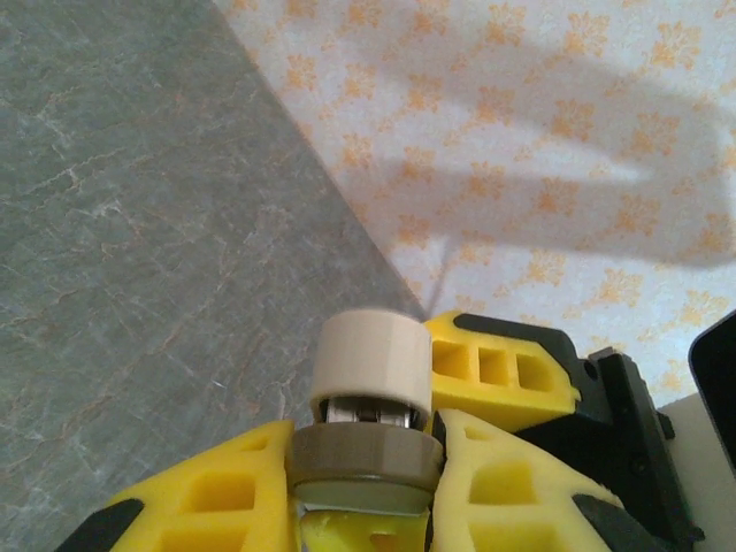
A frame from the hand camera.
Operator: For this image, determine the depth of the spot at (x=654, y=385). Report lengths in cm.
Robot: 58.4 cm
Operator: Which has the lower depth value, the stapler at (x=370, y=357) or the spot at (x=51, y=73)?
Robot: the stapler at (x=370, y=357)
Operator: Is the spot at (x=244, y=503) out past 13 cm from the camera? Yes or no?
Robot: no
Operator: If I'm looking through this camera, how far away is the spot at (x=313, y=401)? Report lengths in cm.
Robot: 7.7 cm
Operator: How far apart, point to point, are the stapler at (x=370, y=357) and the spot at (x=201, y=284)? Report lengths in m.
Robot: 0.280 m
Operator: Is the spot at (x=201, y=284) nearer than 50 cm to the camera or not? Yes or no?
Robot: yes
